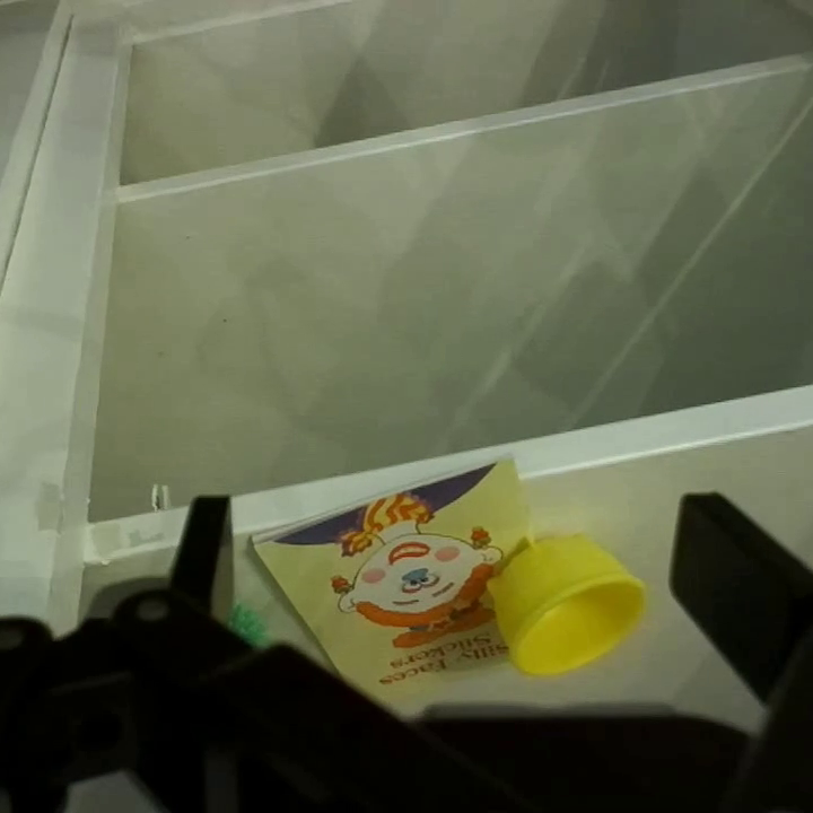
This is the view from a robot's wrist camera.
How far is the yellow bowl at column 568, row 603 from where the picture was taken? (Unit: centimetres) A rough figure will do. 33
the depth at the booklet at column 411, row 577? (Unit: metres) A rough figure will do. 0.34
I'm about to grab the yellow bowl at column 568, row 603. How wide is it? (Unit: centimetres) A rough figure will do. 5
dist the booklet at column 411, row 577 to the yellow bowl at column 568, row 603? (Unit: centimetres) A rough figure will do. 6
